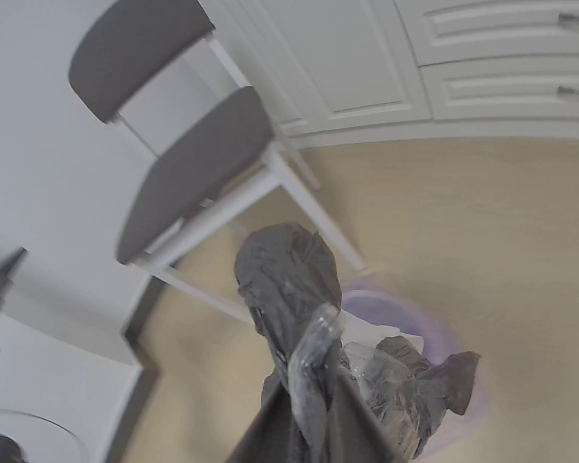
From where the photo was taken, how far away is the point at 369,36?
56.7cm

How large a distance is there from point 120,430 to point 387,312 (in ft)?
3.554

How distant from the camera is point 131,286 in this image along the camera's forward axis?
42.37 inches

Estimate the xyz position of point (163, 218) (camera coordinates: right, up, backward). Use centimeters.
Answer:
(-21.3, 2.2, -43.1)

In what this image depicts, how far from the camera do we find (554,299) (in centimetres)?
36.6

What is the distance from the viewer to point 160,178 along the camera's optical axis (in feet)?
1.851

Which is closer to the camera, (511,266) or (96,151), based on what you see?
(511,266)

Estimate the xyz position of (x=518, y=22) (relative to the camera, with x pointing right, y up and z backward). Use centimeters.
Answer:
(46.1, 43.5, -34.3)

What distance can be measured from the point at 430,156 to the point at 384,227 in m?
0.276

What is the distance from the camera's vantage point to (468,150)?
666mm

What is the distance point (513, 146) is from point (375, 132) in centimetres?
44.8

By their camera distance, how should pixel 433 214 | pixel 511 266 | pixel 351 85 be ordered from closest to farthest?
1. pixel 511 266
2. pixel 433 214
3. pixel 351 85

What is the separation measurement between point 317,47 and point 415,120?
0.370 meters

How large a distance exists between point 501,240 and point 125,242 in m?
0.795

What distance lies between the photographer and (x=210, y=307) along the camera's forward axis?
92.6 cm

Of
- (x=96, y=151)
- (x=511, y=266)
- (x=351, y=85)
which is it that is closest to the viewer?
(x=511, y=266)

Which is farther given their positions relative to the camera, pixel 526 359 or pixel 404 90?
pixel 404 90

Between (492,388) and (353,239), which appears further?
(353,239)

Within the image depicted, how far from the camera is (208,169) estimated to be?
16.56 inches

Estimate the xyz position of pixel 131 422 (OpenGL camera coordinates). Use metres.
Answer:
(-0.606, -0.710, -0.793)

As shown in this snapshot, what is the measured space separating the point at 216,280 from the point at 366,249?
0.576 metres

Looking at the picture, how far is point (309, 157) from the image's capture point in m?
1.079

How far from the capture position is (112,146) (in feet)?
3.158
